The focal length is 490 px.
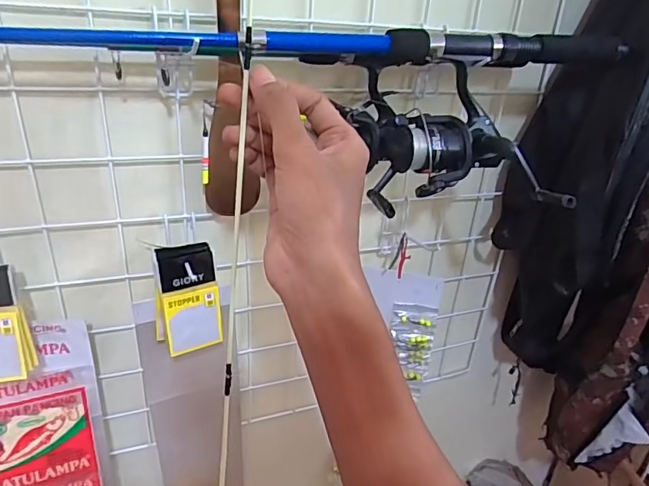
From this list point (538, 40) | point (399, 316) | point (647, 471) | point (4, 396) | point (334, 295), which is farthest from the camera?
point (647, 471)

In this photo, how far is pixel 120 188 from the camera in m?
0.459

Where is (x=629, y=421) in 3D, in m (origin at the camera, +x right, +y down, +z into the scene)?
(0.383, 0.224, 0.603)

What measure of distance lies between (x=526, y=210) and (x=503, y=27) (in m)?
0.196

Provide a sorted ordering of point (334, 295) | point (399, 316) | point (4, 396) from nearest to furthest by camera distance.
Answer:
point (334, 295), point (4, 396), point (399, 316)

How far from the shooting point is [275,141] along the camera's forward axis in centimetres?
27.5

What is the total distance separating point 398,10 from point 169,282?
1.075 feet

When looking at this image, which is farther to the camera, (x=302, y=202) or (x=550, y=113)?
(x=550, y=113)

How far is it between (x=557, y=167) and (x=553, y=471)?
722mm

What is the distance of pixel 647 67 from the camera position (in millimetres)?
429

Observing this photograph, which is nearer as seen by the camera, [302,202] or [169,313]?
[302,202]

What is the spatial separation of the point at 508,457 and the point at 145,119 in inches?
32.64

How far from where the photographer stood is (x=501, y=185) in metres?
0.584

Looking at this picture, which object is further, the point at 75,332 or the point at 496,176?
the point at 496,176

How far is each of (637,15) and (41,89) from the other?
20.26 inches

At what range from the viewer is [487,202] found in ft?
1.971

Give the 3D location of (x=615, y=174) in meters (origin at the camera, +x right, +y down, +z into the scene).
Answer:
(0.274, -0.065, 0.453)

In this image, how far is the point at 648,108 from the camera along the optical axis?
1.478 feet

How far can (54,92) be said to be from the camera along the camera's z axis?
0.406 metres

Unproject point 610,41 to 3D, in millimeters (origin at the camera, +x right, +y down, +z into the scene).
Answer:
(257, -181, 432)

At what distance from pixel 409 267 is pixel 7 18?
452 millimetres

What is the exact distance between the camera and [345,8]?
0.445m

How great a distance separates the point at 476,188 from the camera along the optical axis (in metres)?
0.584
